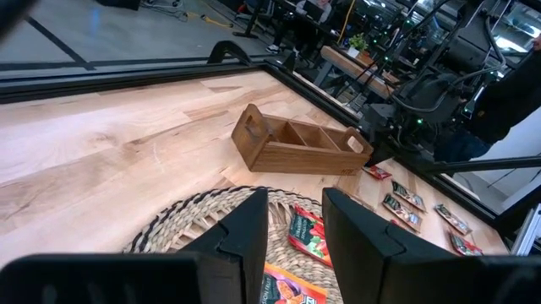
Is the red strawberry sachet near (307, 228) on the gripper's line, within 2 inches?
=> No.
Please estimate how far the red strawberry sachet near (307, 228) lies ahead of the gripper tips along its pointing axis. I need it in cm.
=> 17.4 centimeters.
